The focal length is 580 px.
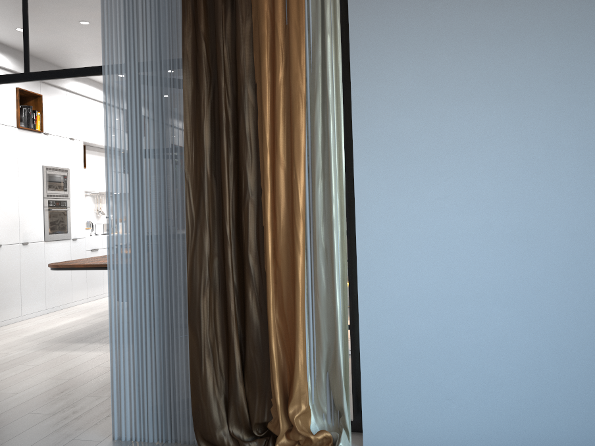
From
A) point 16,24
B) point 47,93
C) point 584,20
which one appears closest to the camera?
point 584,20

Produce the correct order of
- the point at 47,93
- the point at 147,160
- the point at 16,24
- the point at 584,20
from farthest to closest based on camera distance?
the point at 47,93
the point at 16,24
the point at 147,160
the point at 584,20

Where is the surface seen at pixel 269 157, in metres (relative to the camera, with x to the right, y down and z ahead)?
(-0.14, -0.33, 2.95)

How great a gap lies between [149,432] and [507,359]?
1.91 metres

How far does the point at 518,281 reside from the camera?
9.38 feet

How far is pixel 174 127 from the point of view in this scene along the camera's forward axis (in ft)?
10.3

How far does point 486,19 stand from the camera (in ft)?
9.38

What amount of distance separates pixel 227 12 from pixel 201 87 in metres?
0.43

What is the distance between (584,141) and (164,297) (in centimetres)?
226

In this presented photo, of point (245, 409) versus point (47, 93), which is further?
point (47, 93)

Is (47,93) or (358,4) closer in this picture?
(358,4)

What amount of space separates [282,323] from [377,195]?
816 mm

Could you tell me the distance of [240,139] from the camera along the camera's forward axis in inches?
118

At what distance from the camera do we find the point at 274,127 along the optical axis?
2987 millimetres

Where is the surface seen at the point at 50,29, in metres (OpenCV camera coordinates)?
(-1.54, -1.20, 3.57)

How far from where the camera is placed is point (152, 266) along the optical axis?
10.5 feet

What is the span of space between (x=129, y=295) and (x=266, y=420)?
3.29 ft

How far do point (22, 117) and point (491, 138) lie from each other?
6.32 meters

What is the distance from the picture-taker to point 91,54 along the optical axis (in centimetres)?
352

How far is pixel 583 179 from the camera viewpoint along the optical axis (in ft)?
9.16

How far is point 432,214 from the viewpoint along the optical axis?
2.93m

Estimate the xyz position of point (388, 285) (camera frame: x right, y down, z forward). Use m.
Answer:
(0.46, 0.32, 2.98)

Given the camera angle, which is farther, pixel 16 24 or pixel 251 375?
pixel 16 24
